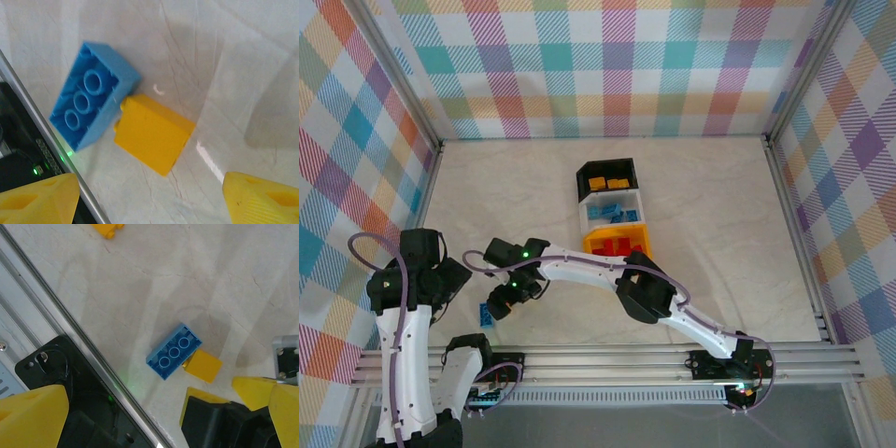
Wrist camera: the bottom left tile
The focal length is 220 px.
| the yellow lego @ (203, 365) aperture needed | 0.041m. |
